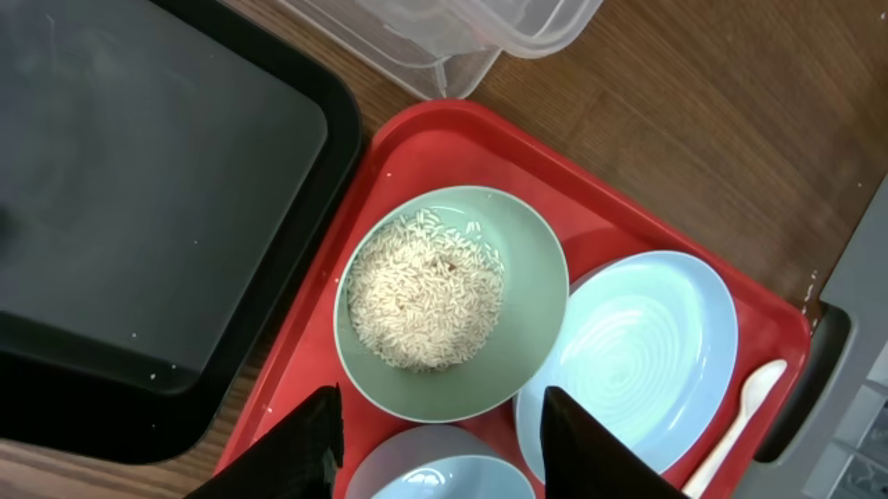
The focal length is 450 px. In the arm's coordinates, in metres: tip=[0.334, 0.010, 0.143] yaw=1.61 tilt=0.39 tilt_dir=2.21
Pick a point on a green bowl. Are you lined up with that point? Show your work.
Green bowl: pixel (448, 395)
Where the gripper would land: (348, 250)
Offset right in the picture ≈ 0.047 m
Offset up in the picture ≈ -0.078 m
Picture right, in the arm's axes = (cos(yaw), sin(yaw)) = (cos(1.61), sin(1.61)) = (-0.039, 0.999)
Picture up, in the arm's axes = (-sin(yaw), cos(yaw)) = (-0.999, -0.039)
Move = offset right × picture right + offset up × picture up = 0.047 × (-0.039, 0.999) + (-0.078) × (-0.999, -0.039) = (0.076, 0.050) m
New position = tip + move = (0.334, 0.010) + (0.076, 0.050) = (0.410, 0.060) m
Length of the move = √(0.076² + 0.050²) = 0.091 m
Lined up (within 0.02 m)? 0.091 ≥ 0.02, so no
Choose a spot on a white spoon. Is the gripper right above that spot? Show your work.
White spoon: pixel (763, 379)
Where the gripper would land: (348, 250)
Offset right in the picture ≈ 0.331 m
Offset up in the picture ≈ -0.130 m
Picture right, in the arm's axes = (cos(yaw), sin(yaw)) = (cos(1.61), sin(1.61)) = (-0.039, 0.999)
Picture up, in the arm's axes = (-sin(yaw), cos(yaw)) = (-0.999, -0.039)
Move = offset right × picture right + offset up × picture up = 0.331 × (-0.039, 0.999) + (-0.130) × (-0.999, -0.039) = (0.117, 0.336) m
New position = tip + move = (0.334, 0.010) + (0.117, 0.336) = (0.451, 0.346) m
Length of the move = √(0.117² + 0.336²) = 0.356 m
Lined up (within 0.02 m)? 0.356 ≥ 0.02, so no
